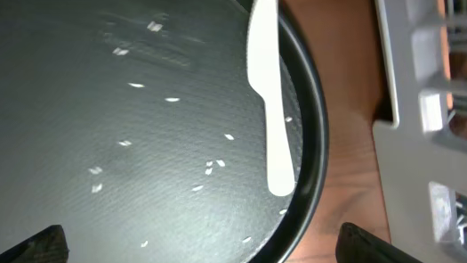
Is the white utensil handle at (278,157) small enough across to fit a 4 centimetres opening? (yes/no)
Yes

